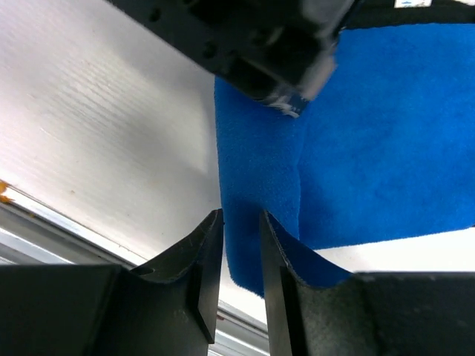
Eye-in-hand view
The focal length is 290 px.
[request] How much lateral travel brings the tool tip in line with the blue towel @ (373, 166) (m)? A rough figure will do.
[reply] right: 0.08 metres
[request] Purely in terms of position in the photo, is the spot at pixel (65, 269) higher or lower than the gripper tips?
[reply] lower
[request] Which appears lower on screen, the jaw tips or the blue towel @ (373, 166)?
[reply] the jaw tips
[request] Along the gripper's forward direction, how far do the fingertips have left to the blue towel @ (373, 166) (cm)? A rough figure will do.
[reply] 4 centimetres
